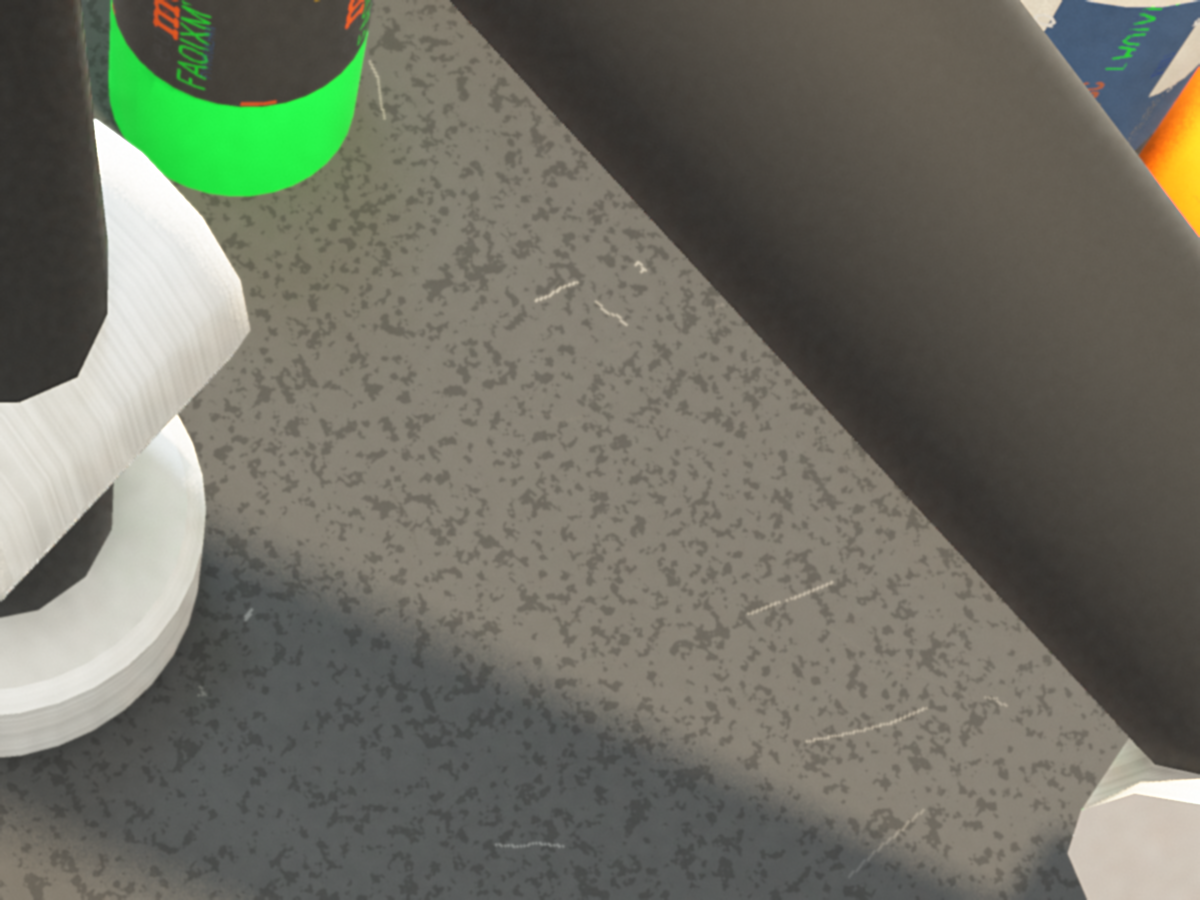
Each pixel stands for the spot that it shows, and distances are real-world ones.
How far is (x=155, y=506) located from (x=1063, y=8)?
0.21m

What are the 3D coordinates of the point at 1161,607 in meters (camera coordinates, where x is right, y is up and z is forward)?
(0.077, -0.022, 0.366)

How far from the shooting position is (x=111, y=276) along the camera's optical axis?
18.94 inches

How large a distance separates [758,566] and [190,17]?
181 mm

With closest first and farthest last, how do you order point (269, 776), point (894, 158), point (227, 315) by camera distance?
point (894, 158) → point (227, 315) → point (269, 776)

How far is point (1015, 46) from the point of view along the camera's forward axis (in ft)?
1.08

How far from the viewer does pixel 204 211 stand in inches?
25.21

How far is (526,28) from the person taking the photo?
1.017 ft

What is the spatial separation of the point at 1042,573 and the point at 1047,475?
0.02 metres

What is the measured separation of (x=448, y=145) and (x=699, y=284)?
0.234 ft

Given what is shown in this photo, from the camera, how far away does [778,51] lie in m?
0.31

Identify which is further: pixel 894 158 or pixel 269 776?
pixel 269 776

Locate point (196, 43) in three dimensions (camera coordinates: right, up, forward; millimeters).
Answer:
(-89, 90, 588)

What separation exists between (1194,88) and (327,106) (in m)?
0.21

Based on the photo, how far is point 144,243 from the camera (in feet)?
1.59

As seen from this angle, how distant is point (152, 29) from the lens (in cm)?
59.3

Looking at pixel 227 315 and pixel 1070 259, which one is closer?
pixel 1070 259

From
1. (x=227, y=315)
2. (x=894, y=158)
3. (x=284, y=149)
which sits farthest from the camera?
(x=284, y=149)

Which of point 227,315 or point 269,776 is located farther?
point 269,776

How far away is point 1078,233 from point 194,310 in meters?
0.21

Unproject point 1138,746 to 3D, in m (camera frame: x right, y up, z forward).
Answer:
(0.081, -0.045, 0.401)

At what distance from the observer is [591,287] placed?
65.0 centimetres

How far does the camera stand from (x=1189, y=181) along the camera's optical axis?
2.080 feet
